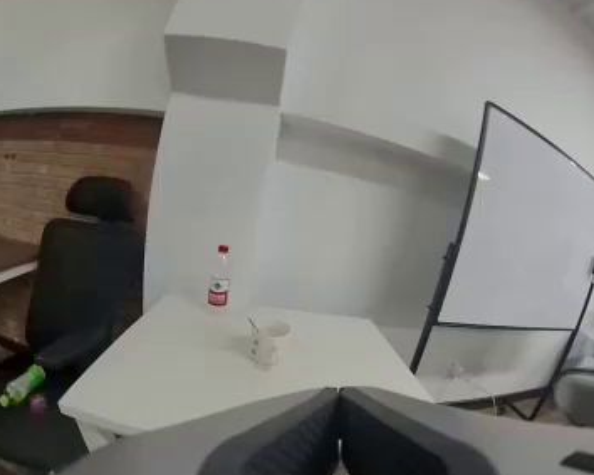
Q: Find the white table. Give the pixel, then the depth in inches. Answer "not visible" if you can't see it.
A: (178, 363), 21.4 inches
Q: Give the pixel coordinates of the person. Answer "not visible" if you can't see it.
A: not visible
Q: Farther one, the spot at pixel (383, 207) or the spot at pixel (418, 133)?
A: the spot at pixel (383, 207)
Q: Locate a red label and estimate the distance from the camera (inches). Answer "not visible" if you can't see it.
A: (218, 276), 31.1 inches
